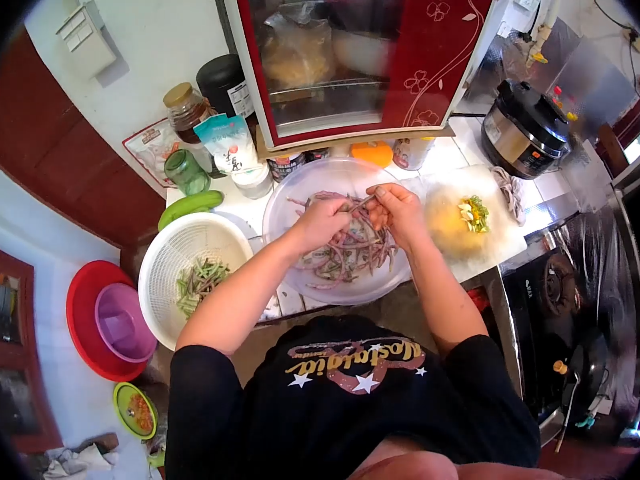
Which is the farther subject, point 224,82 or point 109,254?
point 109,254

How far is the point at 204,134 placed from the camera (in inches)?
18.56

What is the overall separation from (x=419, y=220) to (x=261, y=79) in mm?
335

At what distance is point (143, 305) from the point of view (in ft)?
1.452

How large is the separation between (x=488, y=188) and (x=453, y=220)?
204 millimetres

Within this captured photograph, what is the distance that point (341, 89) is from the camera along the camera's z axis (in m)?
0.650

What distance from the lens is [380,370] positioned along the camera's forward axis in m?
0.253

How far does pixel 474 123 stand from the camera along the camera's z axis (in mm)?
748

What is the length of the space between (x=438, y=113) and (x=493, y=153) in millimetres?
372

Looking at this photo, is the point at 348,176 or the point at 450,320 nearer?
the point at 450,320

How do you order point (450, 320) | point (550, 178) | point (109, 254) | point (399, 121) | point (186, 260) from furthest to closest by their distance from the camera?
point (109, 254), point (550, 178), point (186, 260), point (399, 121), point (450, 320)

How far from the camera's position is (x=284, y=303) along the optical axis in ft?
1.740

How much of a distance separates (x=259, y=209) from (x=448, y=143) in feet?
2.106

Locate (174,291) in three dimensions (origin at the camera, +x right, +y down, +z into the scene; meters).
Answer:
(-0.372, 0.131, 0.536)

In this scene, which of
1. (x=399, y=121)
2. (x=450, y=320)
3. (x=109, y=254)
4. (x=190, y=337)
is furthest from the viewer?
(x=109, y=254)

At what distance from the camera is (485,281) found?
893 millimetres

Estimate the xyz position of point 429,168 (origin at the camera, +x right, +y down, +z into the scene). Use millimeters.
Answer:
(323, -212, 655)

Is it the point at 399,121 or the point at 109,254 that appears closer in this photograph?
the point at 399,121

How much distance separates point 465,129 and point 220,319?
0.972m

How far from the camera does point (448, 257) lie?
54.8 centimetres

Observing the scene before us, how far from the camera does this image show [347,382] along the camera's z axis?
0.785 feet

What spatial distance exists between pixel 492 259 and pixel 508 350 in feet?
1.771

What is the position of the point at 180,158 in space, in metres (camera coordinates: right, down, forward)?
(-0.364, -0.211, 0.536)
